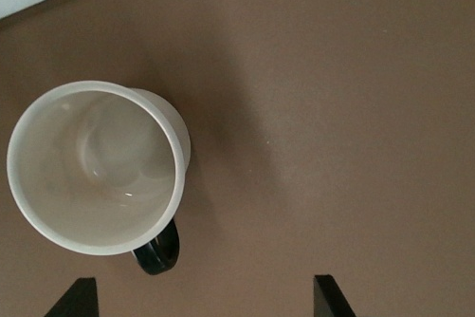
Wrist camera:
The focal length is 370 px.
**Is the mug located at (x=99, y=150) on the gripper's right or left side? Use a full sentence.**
The lateral correction needed for the mug located at (x=99, y=150) is to the left.

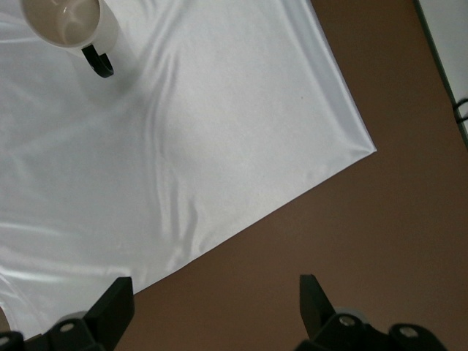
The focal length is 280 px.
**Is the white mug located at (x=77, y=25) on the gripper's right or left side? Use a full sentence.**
The lateral correction needed for the white mug located at (x=77, y=25) is to the left.

